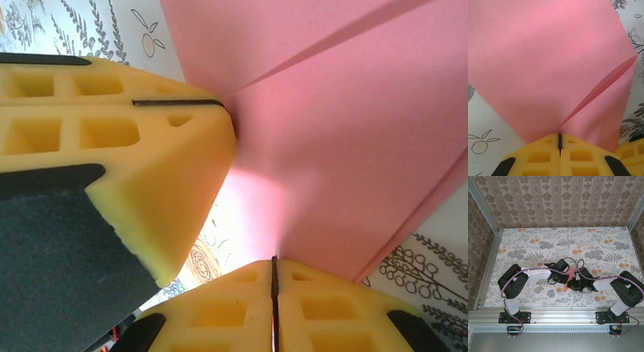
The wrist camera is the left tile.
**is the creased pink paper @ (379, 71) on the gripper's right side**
yes

